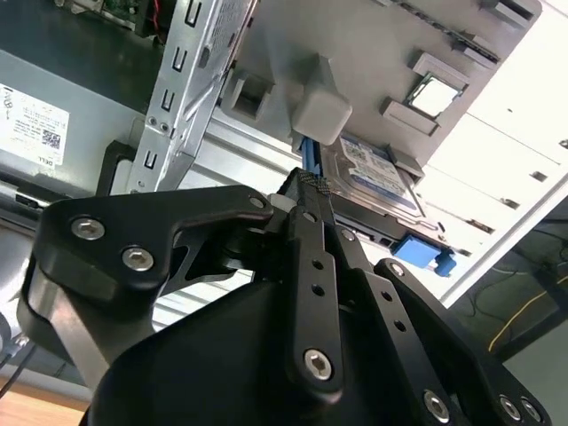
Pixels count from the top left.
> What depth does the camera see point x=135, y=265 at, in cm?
Depth: 7.0 centimetres.
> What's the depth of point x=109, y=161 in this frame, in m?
Estimated at 0.205 metres.
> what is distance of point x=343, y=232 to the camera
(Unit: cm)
Somewhere near 12.8 centimetres.
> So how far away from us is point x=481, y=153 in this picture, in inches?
Depth: 14.6 inches.
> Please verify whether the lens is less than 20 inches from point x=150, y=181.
Yep
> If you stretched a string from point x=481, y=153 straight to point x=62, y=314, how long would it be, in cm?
They're about 40.3 centimetres apart.
